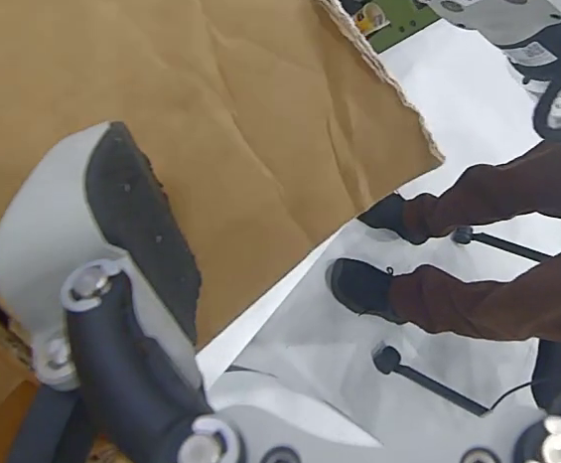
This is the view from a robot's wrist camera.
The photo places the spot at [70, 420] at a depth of 90 mm.
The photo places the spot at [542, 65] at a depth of 221 mm.
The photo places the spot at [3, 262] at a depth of 95 mm.
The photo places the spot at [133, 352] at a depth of 82 mm.
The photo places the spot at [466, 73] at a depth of 1571 mm.
